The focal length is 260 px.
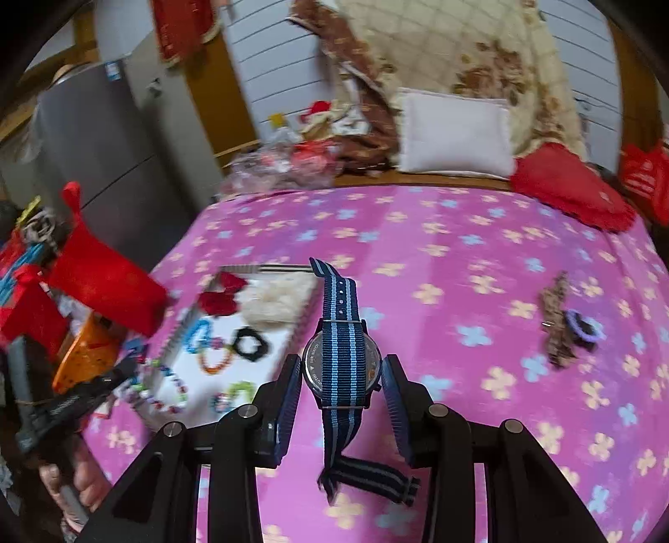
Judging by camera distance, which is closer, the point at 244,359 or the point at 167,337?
the point at 244,359

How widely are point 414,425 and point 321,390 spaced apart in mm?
41

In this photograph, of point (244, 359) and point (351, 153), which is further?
point (351, 153)

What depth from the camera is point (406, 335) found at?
0.327 m

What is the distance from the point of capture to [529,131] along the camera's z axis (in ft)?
1.939

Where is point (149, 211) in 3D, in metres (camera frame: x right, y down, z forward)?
(-0.991, -0.446, 1.043)

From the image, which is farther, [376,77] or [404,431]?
[376,77]

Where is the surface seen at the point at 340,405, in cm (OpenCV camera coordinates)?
(0.2, 4.3, 9.5)

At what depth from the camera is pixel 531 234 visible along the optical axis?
401mm

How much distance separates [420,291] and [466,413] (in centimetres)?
19.3

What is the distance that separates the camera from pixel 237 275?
0.480 meters

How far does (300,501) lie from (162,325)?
44.1cm

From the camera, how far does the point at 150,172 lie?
983mm

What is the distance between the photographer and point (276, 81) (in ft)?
2.776

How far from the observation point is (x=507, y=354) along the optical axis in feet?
0.876

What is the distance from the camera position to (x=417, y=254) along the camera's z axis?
1.410ft

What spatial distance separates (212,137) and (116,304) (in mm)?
1200

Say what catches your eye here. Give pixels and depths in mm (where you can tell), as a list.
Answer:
- tray (275, 334): 373 mm
- bead string (167, 388)
- brown hair clip (556, 321): 254 mm
- pink flowered cloth (460, 272): 379 mm
- watch (341, 359): 109 mm
- purple scrunchie (583, 328)
